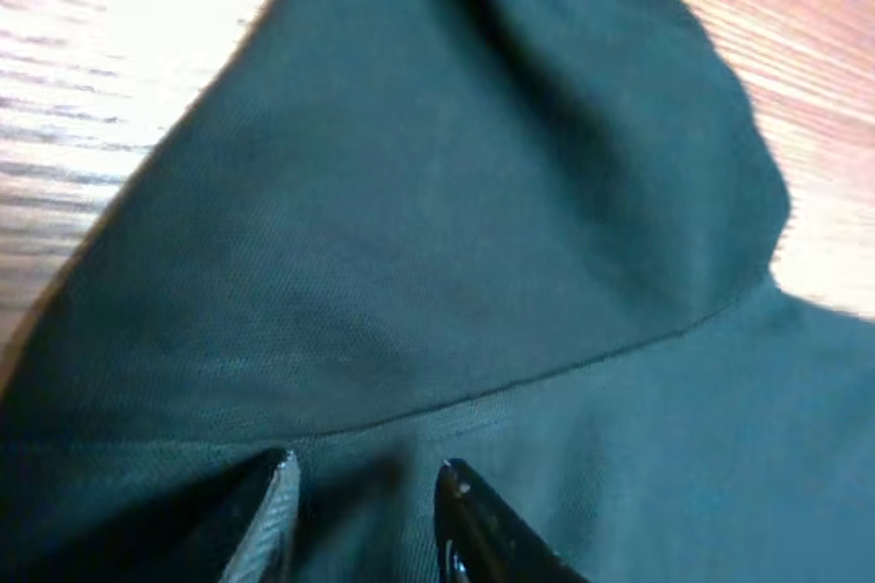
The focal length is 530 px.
Q: is the gripper right of the dark fabric at (422, 268)
A. No B. Yes
A: A
Q: Give the up/down error between the gripper's forward axis and the dark fabric at (422, 268), measured in the wrist camera view.
A. up: 2.6 centimetres B. down: 2.6 centimetres
A: A
Q: What's the along-axis gap between the gripper tips and the dark fabric at (422, 268)?
A. 3.6 centimetres B. 2.1 centimetres
A: A
